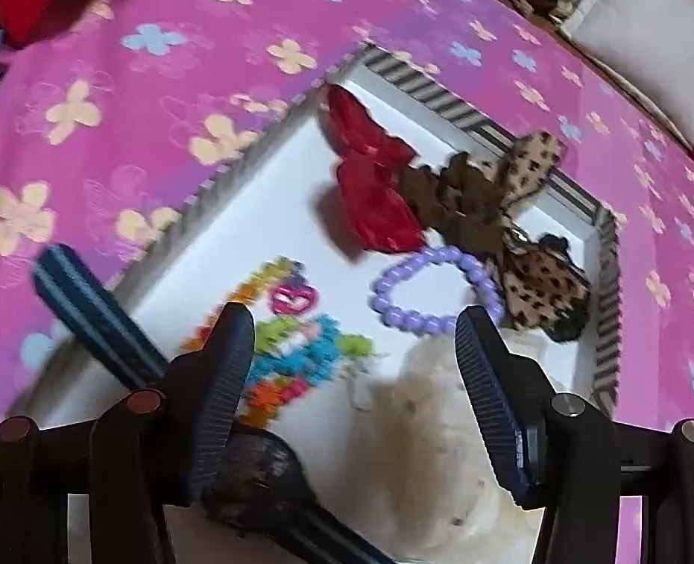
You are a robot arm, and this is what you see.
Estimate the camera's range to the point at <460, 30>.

about 439 mm

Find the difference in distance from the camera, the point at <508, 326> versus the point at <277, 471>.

about 88 mm

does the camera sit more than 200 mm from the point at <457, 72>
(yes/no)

yes

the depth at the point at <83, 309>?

about 132 mm

